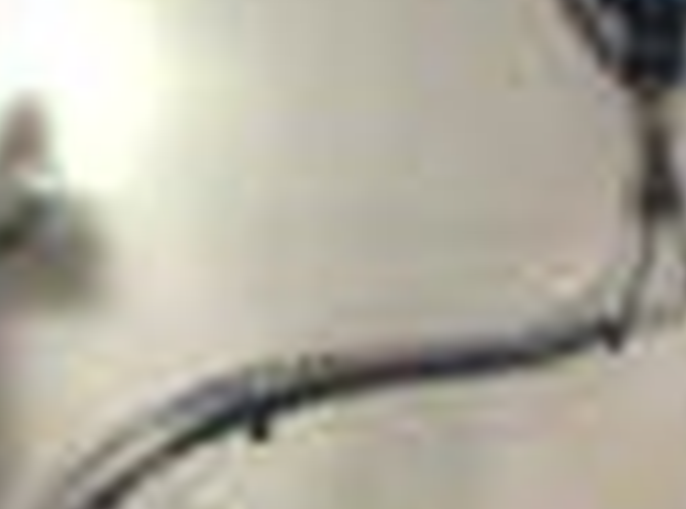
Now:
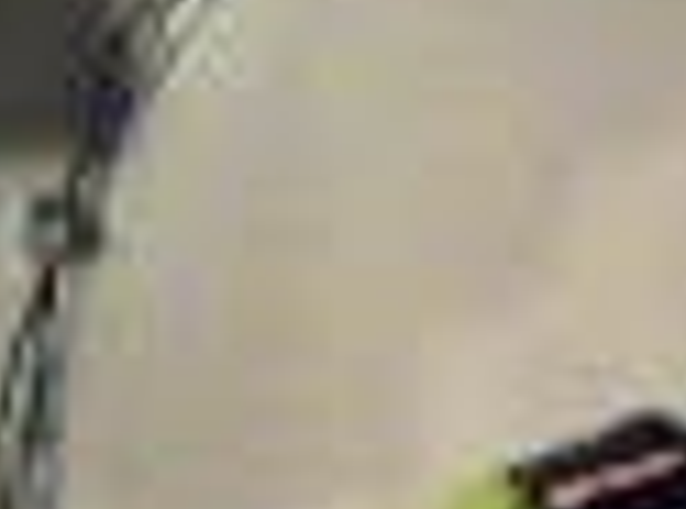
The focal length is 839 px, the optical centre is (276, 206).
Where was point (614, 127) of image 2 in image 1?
out of view
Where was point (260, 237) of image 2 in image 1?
out of view
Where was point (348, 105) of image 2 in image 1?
out of view
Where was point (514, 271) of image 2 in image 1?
out of view
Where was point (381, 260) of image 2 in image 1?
out of view
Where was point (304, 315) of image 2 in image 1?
out of view
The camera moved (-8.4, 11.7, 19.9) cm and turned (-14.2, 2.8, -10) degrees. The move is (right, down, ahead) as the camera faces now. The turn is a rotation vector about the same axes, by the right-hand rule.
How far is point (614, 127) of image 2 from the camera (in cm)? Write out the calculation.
Same point in image 1: out of view, so can't triangulate
Estimated depth: about 17.5 cm
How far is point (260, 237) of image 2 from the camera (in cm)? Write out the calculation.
Same point in image 1: out of view, so can't triangulate
Estimated depth: about 15.5 cm
